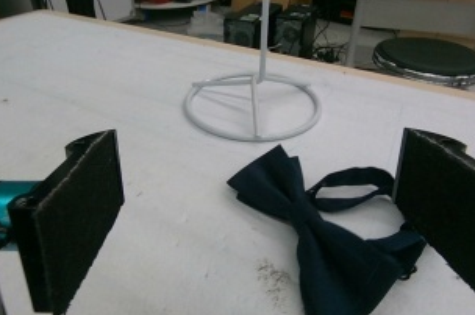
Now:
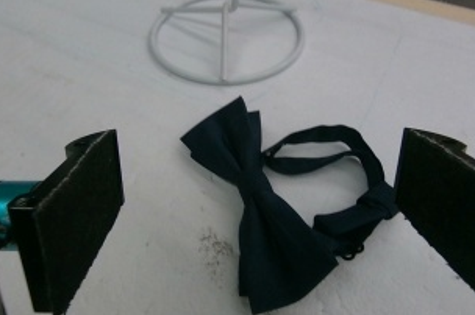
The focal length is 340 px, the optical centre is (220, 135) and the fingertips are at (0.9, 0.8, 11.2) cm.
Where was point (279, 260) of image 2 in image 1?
[341, 278]
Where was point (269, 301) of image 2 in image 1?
out of view
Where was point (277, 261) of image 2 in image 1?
[339, 279]
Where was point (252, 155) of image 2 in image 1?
[299, 189]
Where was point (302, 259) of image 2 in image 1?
[365, 272]
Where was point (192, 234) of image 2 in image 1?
[249, 265]
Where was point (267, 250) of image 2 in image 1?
[329, 269]
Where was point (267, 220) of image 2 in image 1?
[325, 241]
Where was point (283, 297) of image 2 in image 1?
[351, 313]
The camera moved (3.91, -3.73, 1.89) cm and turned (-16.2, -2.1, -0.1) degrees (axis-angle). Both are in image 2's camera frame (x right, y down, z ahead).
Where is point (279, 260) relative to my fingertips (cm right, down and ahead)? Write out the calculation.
In image 1: (341, 278)
Lens distortion: small
Without the rotation = (341, 278) rotated by (16.2, 2.1, 0.1) degrees = (346, 176)
Shift in y = 176 - 260 = -84 px
Pixels from centre = 176 - 135 = 41 px
Depth = (focal length × move down - pixels from centre × move ahead) / shift = (340 × (-3.73) - 41 × 1.89) / (-84) = (-1268.2 - 77.49) / (-84) = -1345.69 / (-84) = 16.0 cm
Right of the camera = (x - centre x) × depth / focal length = (279 - 220) × 16.0 / 340 = 2.8 cm
Down from the camera = (y - centre y) × depth / focal length = (260 - 135) × 16.0 / 340 = 5.9 cm
Offset = (right, down, depth) - fingertips = (2.8, 5.9, 16.0) - (0.9, 0.8, 11.2) = (1.9, 5.1, 4.8) cm
Would the fingertips close on that exact spot? no
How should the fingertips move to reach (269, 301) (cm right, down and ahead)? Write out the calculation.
In image 1: out of view, so can't triangulate
Depth ≈ 15.3 cm
Right of the camera = (x - centre x) × depth / focal length = (269 - 220) × 15.3 / 340 = 2.2 cm
Down from the camera = (y - centre y) × depth / focal length = (301 - 135) × 15.3 / 340 = 7.5 cm
Offset = (right, down, depth) - fingertips = (2.2, 7.5, 15.3) - (0.9, 0.8, 11.2) = (1.3, 6.7, 4.1) cm
Would the fingertips close on that exact spot? no
